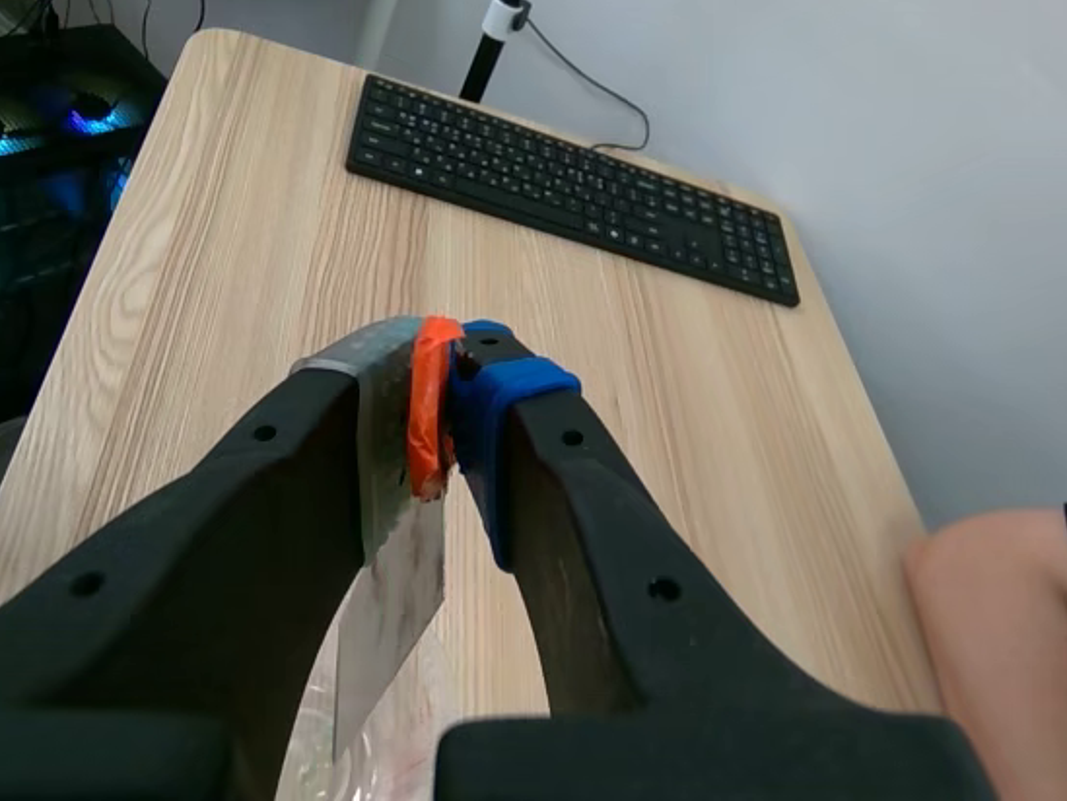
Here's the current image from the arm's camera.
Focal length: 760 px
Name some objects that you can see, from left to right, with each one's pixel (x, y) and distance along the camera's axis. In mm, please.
clear plastic bag: [393, 757], 338 mm
black keyboard: [403, 137], 605 mm

